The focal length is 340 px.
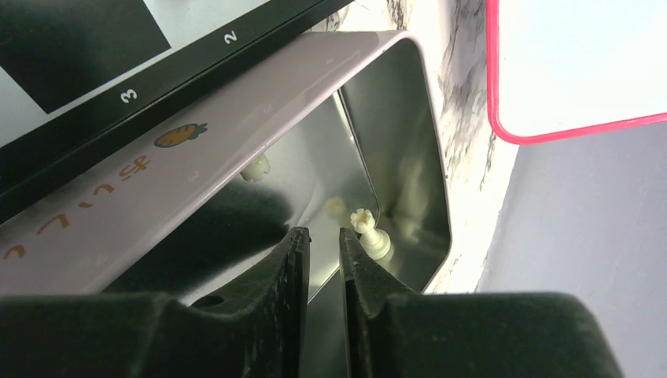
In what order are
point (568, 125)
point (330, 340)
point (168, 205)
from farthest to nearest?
point (568, 125)
point (330, 340)
point (168, 205)

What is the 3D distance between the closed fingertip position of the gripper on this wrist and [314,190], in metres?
0.021

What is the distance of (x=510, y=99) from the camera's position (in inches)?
7.92

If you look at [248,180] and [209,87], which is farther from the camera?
[248,180]

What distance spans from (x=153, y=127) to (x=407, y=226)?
13.1cm

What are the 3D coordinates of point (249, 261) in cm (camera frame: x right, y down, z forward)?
(-3.6, 2.9, 14.2)

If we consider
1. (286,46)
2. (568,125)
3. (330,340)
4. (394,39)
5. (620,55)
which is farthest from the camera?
(568,125)

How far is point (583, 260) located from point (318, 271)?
0.306 metres

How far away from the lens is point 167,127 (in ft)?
0.302

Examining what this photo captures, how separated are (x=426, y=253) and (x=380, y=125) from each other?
0.069 metres

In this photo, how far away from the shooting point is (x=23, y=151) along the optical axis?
7.2 centimetres

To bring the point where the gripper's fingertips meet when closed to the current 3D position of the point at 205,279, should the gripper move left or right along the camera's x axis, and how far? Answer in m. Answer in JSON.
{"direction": "left", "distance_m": 0.044}

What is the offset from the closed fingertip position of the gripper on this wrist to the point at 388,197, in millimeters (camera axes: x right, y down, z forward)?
(34, -16, 33)

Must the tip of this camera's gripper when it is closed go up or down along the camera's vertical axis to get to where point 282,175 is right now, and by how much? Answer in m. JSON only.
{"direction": "up", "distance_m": 0.025}

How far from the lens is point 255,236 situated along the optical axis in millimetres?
140

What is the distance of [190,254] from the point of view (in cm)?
12.2

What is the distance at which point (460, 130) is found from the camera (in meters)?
0.248

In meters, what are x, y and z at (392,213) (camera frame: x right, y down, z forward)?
(0.031, 0.012, 0.189)

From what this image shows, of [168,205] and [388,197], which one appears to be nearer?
[168,205]

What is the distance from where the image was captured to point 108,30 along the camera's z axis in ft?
0.249

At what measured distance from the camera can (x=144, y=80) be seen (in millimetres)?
84

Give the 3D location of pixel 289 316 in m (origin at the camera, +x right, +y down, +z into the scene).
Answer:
(-0.013, 0.035, 0.097)

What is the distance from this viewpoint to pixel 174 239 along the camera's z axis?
11.6 cm

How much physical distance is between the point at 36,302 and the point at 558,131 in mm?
248

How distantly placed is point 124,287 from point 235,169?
0.233ft

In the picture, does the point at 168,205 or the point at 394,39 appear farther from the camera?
the point at 394,39

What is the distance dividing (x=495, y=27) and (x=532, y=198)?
0.247 meters
